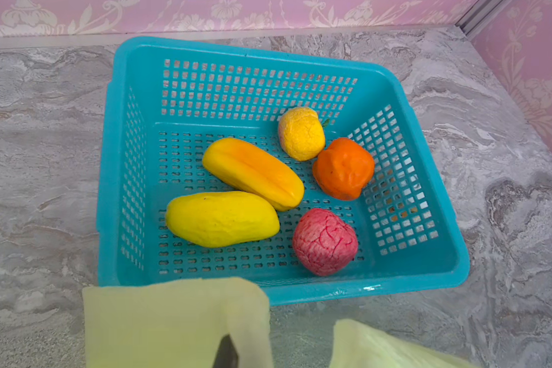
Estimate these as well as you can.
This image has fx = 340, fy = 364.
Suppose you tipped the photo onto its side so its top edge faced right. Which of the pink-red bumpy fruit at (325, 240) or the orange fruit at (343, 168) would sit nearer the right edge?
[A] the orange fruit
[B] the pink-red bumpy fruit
[A] the orange fruit
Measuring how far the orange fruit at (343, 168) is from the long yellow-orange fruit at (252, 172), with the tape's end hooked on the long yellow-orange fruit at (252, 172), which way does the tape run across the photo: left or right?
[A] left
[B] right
[B] right
